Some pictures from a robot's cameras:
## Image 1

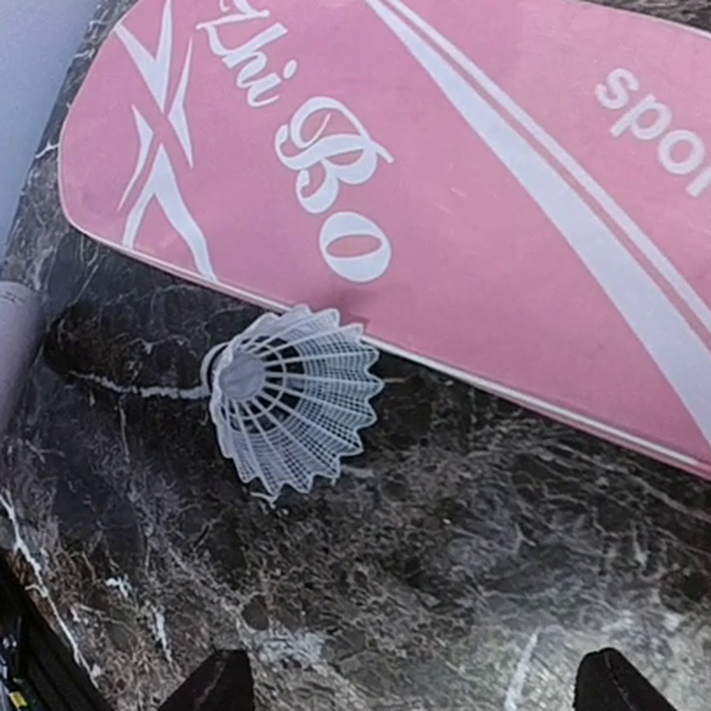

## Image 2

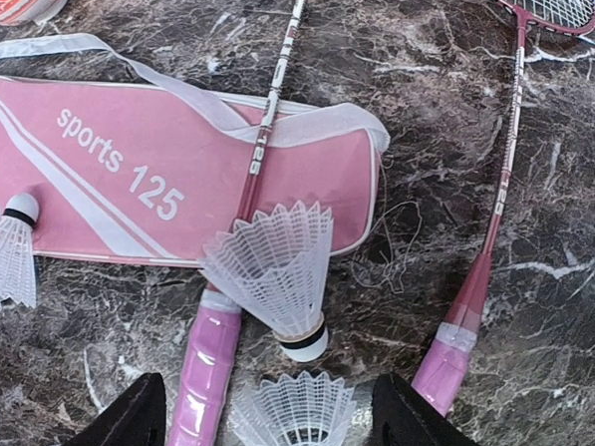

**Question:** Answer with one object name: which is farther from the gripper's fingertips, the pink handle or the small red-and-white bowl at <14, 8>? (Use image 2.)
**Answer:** small red-and-white bowl

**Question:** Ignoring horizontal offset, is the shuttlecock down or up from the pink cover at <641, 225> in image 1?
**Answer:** down

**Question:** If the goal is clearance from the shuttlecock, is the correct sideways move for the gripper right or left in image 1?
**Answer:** right

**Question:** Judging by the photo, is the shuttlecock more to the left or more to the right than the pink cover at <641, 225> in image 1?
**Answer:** left

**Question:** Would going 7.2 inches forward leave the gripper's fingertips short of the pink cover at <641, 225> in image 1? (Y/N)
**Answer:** N.

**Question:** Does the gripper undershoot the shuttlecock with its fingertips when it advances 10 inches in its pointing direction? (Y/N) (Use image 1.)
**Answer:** N.

